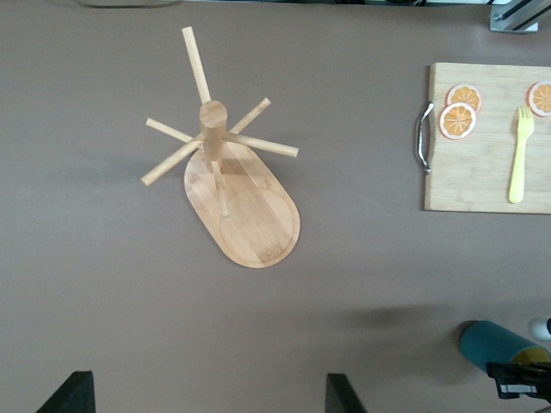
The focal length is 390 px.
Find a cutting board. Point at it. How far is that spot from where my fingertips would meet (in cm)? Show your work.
Where the fingertips would meet: at (209, 396), depth ≈ 16.4 cm
Cutting board: at (469, 180), depth ≈ 64.1 cm
Forward = object depth − fingertip depth = 64.1 − 16.4 = 47.7 cm
Right of the fingertips ≈ 39.6 cm
Down from the fingertips ≈ -17.3 cm
Straight-line distance = √(forward² + right² + down²) = √(47.7² + 39.6² + (-17.3)²) = 64.4 cm
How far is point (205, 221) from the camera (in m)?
0.625
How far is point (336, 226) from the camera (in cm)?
64.8
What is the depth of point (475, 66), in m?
0.633
